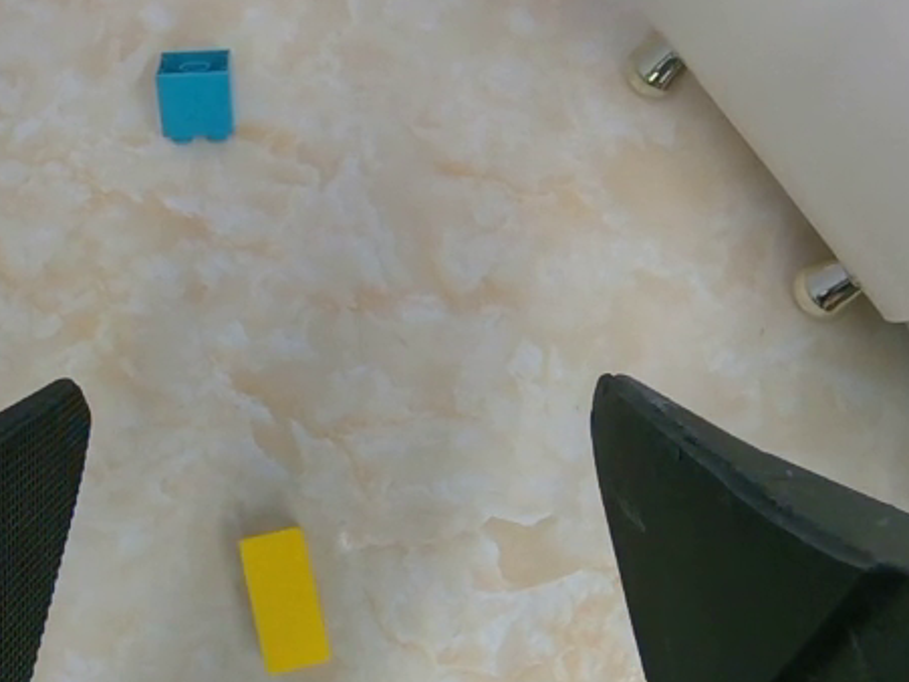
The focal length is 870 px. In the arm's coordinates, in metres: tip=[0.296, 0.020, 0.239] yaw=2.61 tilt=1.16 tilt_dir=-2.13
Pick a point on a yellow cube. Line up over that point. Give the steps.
Yellow cube: at (273, 551)
Where the gripper would land: (305, 484)
Error right in the image ≈ -0.012 m
Error up in the image ≈ -0.027 m
Image right, in the arm's axes = (cos(yaw), sin(yaw)) = (cos(2.61), sin(2.61)) = (-0.862, 0.507)
Image up, in the arm's axes = (-sin(yaw), cos(yaw)) = (-0.507, -0.862)
Move = error right × image right + error up × image up = -0.012 × (-0.862, 0.507) + (-0.027) × (-0.507, -0.862) = (0.024, 0.017) m
New position = tip + move = (0.296, 0.020) + (0.024, 0.017) = (0.320, 0.037) m
Length of the move = √(0.024² + 0.017²) = 0.029 m
Lined up before the move (within 0.02 m)? 0.029 ≥ 0.02, so no
